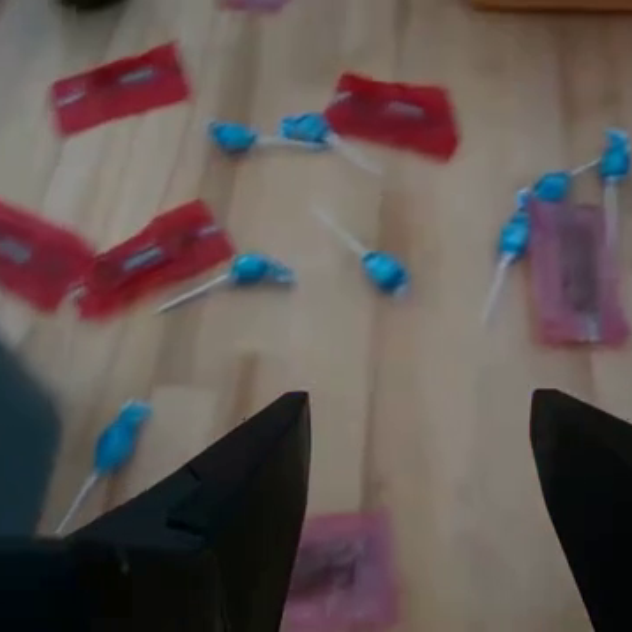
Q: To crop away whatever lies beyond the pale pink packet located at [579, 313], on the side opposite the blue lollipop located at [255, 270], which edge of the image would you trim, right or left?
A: right
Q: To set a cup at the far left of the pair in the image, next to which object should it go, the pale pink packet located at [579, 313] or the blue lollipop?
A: the blue lollipop
